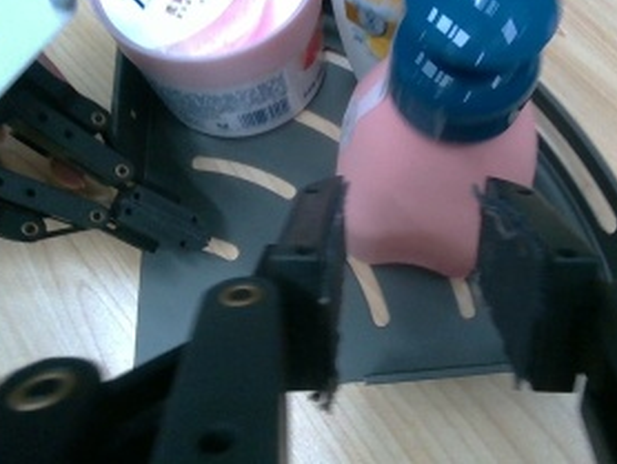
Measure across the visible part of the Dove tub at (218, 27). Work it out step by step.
Physical size ≈ 8.4 cm
Edge pixels: (112, 34), (320, 34)
Size in the image = 320 − 112 = 208 px
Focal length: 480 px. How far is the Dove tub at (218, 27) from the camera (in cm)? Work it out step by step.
Depth = focal length × physical size ÷ size in the image = 480 × 8.4 ÷ 208 = 19.4 cm
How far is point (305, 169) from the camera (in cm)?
24.3
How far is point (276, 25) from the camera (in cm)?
18.6
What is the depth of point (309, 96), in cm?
24.6
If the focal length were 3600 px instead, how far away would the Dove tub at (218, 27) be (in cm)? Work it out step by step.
Depth = focal length × physical size ÷ size in the image = 3600 × 8.4 ÷ 208 = 145.4 cm
